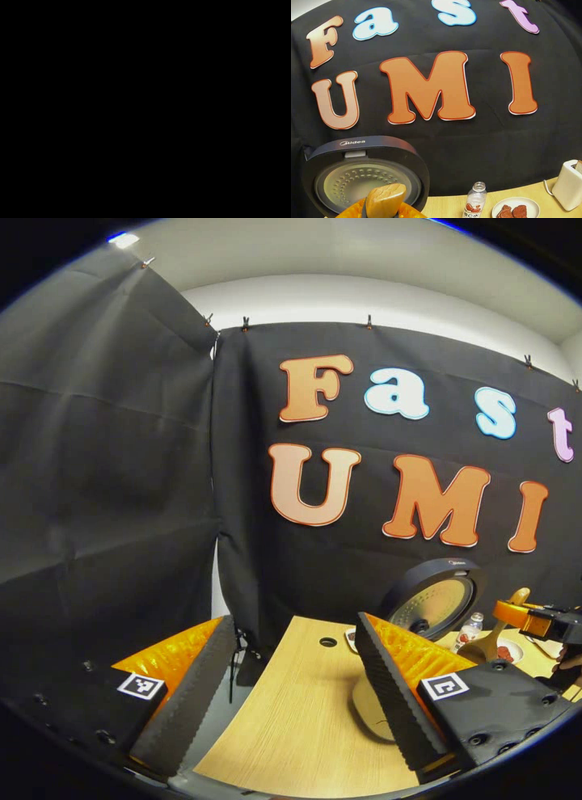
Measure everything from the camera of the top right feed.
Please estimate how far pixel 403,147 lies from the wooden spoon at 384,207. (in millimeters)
132
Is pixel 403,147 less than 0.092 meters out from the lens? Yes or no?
No
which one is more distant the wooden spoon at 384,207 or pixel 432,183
pixel 432,183
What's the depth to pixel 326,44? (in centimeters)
66.0
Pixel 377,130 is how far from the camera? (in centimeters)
68.1
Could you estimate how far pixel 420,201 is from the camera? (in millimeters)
274
